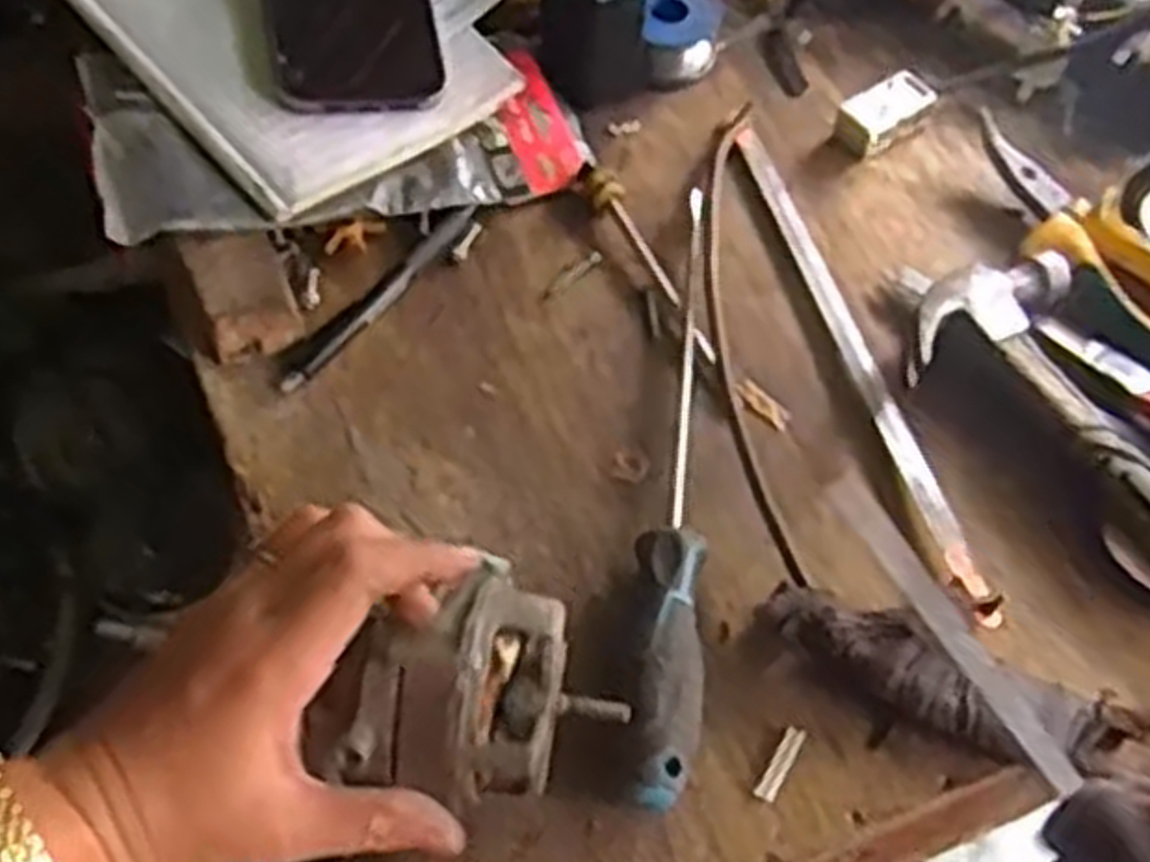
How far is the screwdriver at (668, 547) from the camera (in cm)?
58.8
